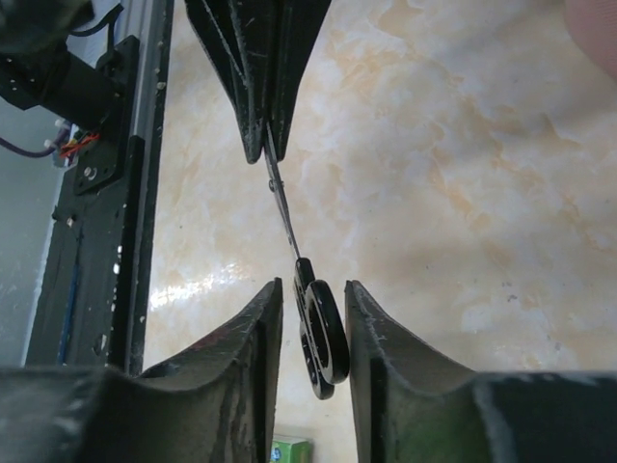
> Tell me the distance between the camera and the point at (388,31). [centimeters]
It's 29.5 centimetres away.
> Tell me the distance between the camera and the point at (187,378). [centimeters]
It's 6.7 centimetres away.
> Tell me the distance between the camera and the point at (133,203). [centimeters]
It's 40.6 centimetres away.
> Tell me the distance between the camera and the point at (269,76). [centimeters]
It's 17.0 centimetres away.
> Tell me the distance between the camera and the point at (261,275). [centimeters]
It's 28.4 centimetres away.
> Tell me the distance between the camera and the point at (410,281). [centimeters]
It's 22.5 centimetres away.
